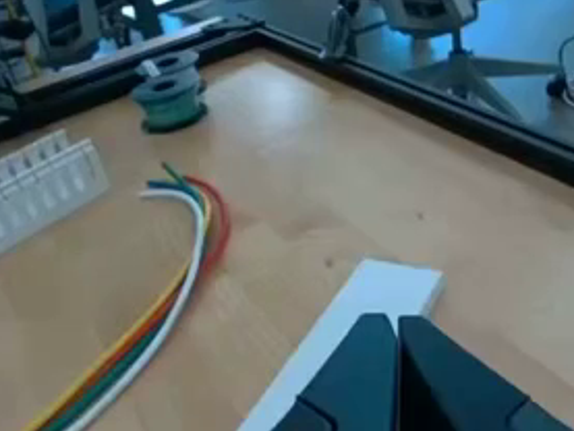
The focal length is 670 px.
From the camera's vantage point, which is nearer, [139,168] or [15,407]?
[15,407]

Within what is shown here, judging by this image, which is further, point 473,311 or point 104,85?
point 104,85

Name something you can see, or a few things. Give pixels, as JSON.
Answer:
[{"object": "cables", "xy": [160, 303]}]

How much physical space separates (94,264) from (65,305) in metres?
0.043

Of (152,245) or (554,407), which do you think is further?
(152,245)

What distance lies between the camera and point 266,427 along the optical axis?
311 mm

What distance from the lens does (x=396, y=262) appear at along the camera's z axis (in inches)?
15.87

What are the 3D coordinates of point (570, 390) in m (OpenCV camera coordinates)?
(0.130, 0.080, 0.295)

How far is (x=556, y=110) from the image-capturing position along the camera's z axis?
2.214 meters

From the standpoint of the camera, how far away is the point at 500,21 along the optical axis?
3.002 metres

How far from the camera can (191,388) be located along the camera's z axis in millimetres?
351

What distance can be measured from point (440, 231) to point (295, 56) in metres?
0.381

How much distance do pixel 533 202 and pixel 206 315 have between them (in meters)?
0.220

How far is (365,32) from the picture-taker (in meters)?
3.290

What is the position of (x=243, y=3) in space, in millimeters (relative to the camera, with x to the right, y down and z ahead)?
(-237, -1182, 3756)

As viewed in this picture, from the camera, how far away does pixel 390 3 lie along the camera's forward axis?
195.2 centimetres

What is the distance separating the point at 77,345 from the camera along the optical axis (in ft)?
1.319

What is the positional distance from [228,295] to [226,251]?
0.048 m
